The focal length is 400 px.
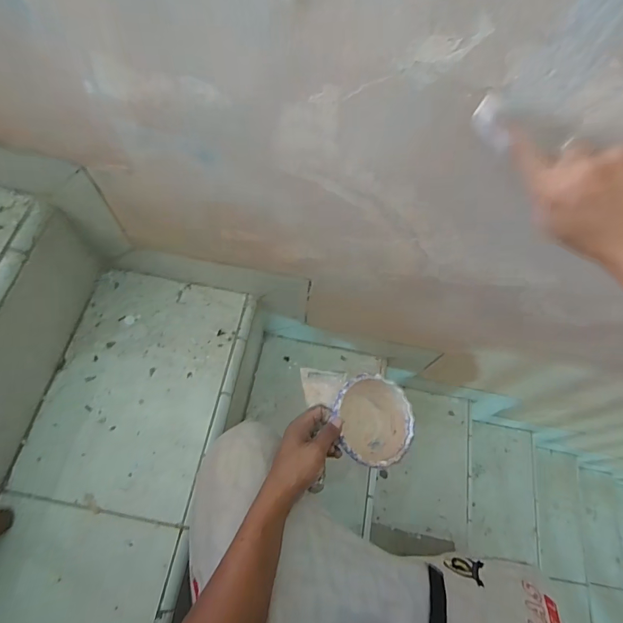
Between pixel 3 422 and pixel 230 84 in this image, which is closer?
pixel 230 84

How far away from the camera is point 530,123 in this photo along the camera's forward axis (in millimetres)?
353

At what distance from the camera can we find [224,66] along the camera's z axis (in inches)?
13.81

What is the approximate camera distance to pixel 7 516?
56.7 centimetres

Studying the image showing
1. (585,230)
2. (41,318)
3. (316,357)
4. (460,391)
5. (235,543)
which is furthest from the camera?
(460,391)

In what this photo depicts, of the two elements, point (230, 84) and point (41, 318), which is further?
point (41, 318)

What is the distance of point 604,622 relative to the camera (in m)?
1.311

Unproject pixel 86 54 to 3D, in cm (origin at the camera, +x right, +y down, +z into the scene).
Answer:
(-20.8, -23.7, 37.4)

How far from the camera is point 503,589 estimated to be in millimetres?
624

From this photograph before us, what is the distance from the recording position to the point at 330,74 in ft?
1.141

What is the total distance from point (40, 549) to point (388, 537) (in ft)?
2.274

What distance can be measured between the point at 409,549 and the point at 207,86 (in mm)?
993

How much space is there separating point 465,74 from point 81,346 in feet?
2.258

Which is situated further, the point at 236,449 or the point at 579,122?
the point at 236,449

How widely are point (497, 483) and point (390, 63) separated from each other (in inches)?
48.95

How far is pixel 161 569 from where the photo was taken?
567mm

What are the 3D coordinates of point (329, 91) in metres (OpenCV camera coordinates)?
(0.016, -0.196, 0.361)

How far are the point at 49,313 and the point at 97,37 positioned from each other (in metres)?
0.441

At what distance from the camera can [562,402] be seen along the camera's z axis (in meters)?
1.003

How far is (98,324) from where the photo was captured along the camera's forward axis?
724 mm

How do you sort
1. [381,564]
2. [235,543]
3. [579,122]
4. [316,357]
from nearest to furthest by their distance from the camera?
[579,122] < [235,543] < [381,564] < [316,357]

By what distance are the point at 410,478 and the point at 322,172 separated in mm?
823

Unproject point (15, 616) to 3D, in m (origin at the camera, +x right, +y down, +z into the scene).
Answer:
(-0.390, 0.401, 0.533)
